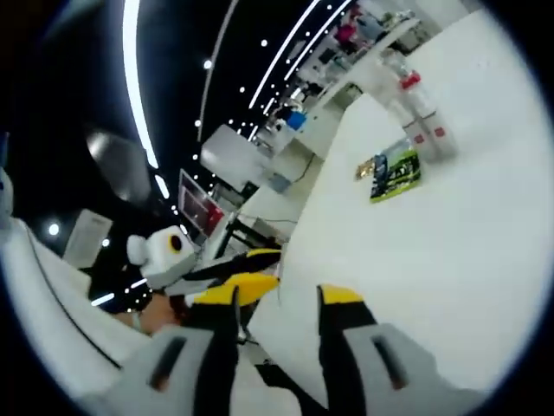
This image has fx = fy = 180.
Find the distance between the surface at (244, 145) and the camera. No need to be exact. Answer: 4.7 metres
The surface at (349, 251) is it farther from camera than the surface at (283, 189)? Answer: no
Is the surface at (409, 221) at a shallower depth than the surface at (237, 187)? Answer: yes
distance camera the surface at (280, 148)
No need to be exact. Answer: 3.4 metres
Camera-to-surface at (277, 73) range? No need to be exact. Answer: 4.6 metres
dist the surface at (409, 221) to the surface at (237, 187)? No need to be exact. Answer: 5.1 metres
